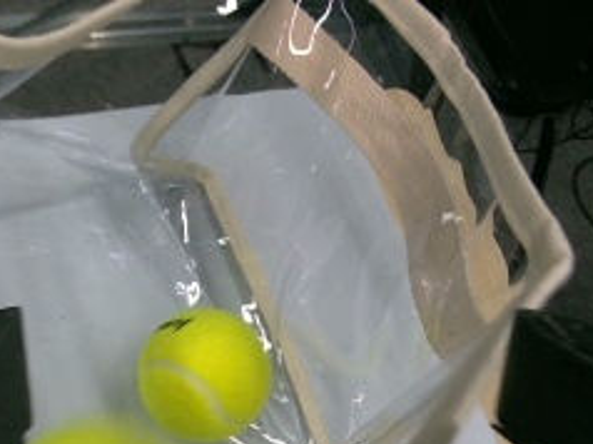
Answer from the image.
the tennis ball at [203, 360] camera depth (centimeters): 25.0
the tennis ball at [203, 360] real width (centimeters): 6.5
